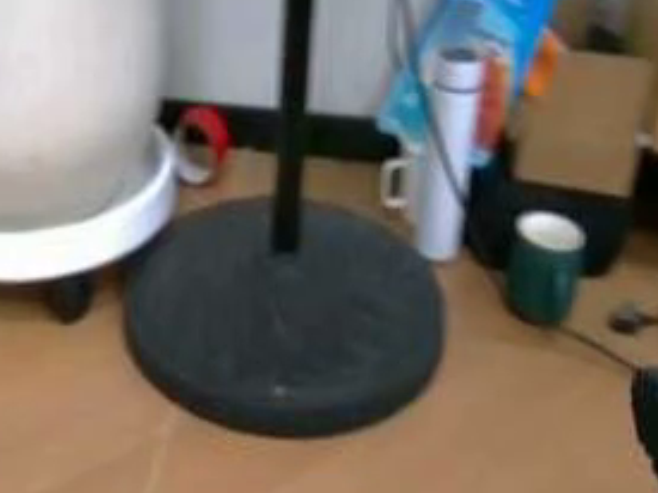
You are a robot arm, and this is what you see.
depth of pixel 276,41
(Unit: mm)

1380

depth of pixel 628,300
(Unit: mm)

1142

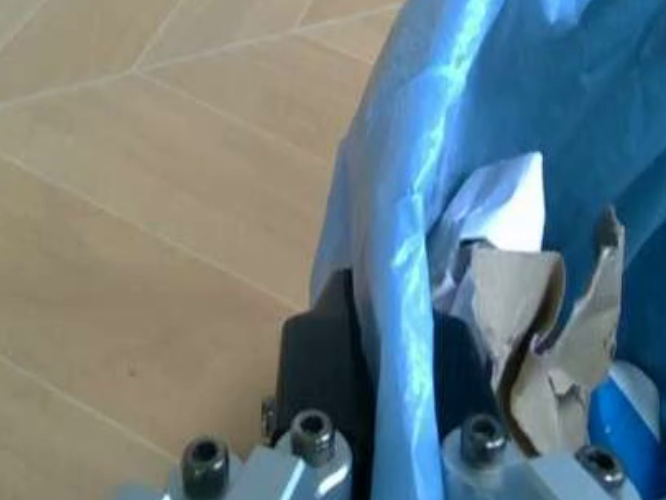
depth of pixel 318,7
(Unit: mm)

708

depth of pixel 112,410
(Unit: mm)

433

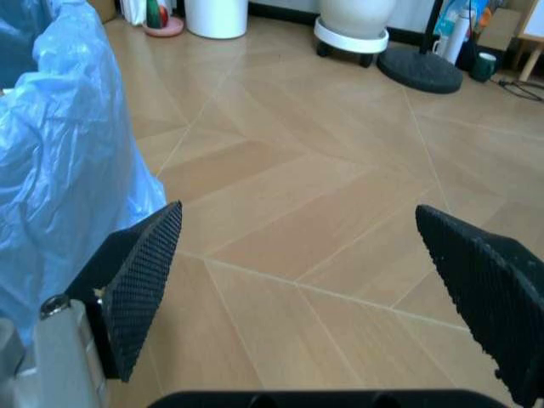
depth of pixel 246,59
(Unit: mm)

1348

depth of pixel 491,165
(Unit: mm)

944

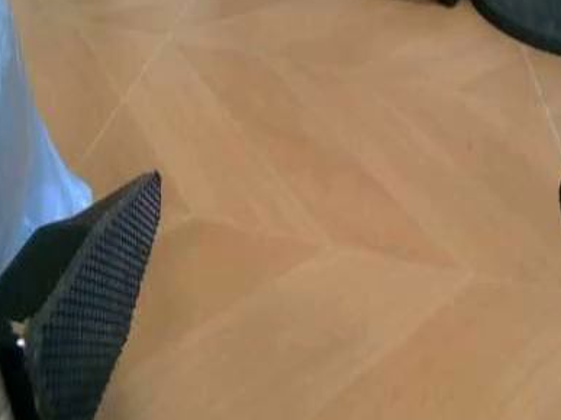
depth of pixel 464,242
(Unit: mm)

687

depth of pixel 484,148
(Unit: mm)

828

